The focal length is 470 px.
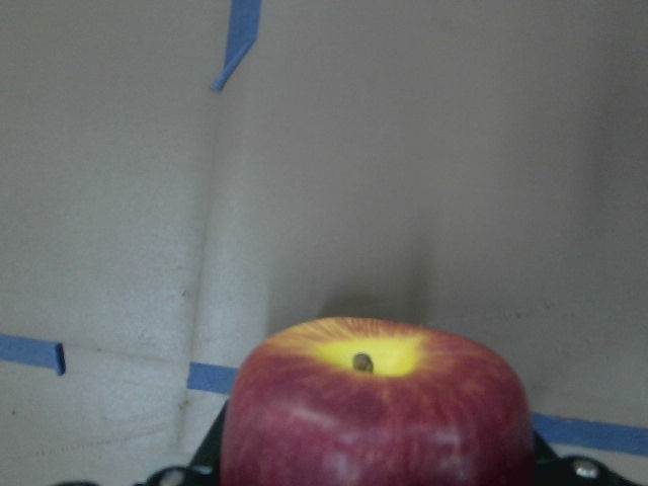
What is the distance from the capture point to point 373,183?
16.0cm

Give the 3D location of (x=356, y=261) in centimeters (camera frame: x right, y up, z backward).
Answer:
(1.1, -0.6, -16.3)

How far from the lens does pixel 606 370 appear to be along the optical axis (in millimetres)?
161

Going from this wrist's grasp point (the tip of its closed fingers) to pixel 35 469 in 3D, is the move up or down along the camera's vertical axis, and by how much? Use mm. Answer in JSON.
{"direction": "down", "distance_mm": 29}

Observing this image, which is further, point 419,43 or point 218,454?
point 419,43

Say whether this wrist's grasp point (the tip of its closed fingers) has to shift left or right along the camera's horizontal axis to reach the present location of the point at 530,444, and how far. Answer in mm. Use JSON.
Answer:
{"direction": "right", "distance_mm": 40}

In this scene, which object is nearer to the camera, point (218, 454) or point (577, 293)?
point (218, 454)

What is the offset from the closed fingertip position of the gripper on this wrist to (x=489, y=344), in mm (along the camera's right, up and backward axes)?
(44, 23, -2)

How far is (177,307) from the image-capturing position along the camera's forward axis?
0.168 metres

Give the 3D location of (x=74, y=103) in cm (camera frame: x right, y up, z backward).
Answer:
(-8.8, 4.9, -16.4)

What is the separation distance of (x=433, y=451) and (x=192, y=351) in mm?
97

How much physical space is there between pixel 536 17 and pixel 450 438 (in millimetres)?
132

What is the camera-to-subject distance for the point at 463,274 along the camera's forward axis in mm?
161

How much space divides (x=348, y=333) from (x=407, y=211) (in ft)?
0.152

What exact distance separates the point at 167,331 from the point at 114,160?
0.207 feet

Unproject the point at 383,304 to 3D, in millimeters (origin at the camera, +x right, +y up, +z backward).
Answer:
(20, -21, -164)

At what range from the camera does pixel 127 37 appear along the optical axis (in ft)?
0.526

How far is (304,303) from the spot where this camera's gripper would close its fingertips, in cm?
4.2

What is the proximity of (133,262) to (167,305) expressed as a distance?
19 millimetres

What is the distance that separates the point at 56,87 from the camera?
164 mm

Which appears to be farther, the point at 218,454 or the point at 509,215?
the point at 509,215

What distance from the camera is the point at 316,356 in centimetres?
13.1

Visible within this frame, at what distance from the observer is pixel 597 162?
0.507 feet

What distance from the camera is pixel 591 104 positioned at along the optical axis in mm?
153
